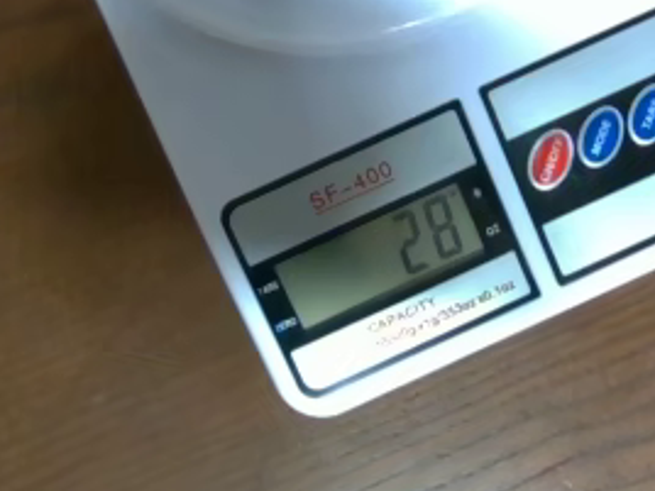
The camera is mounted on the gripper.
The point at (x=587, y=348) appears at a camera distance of 221 mm.
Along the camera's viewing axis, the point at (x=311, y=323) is 206 mm out.
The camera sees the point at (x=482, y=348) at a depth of 208 mm.
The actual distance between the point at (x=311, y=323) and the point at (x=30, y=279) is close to 82 mm.
